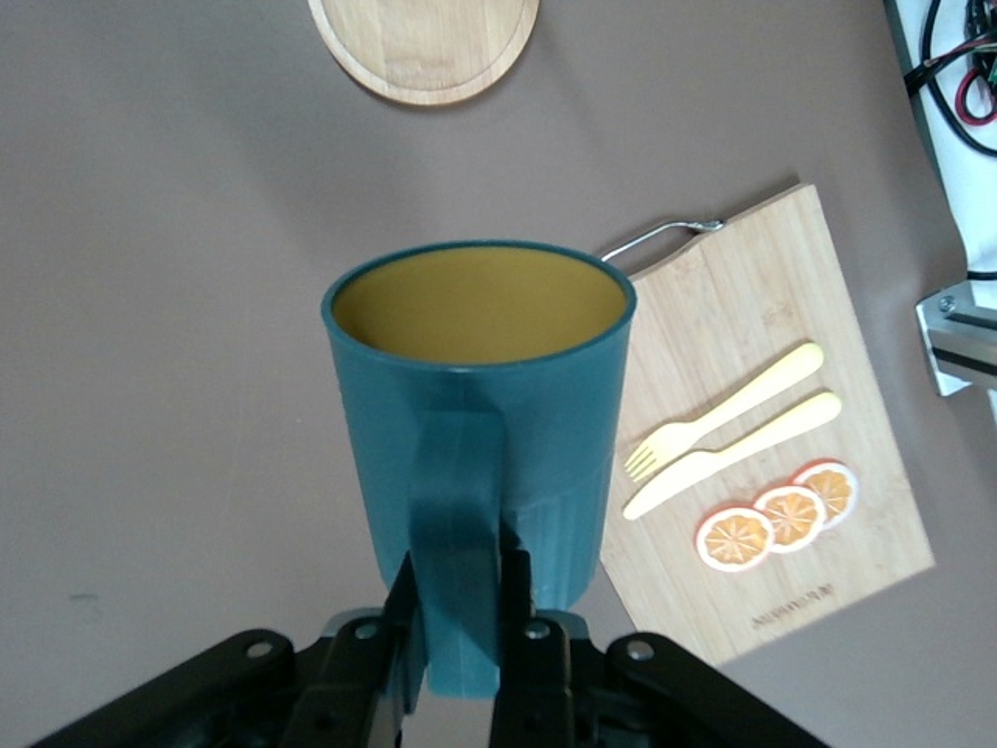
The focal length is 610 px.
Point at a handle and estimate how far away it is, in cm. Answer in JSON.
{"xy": [804, 359], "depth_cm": 41.9}
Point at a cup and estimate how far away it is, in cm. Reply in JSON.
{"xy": [479, 351], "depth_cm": 19.3}
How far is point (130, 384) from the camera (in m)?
0.409
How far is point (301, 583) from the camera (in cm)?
46.1
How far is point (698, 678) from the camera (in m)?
0.102
